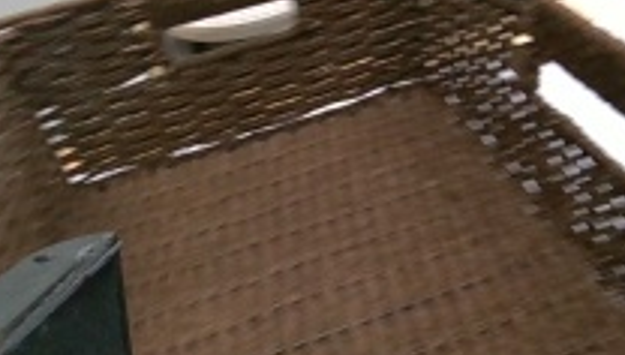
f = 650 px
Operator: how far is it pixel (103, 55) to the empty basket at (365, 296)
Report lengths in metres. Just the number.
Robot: 0.21
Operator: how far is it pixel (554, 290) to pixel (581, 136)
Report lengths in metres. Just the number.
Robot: 0.07
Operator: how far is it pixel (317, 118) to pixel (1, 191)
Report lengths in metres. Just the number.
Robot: 0.21
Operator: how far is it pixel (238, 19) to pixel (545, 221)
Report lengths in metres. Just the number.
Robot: 0.22
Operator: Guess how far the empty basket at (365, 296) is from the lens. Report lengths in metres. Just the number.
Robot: 0.31
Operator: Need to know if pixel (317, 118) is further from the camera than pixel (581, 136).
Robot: yep
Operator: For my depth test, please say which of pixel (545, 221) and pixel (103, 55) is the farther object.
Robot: pixel (103, 55)
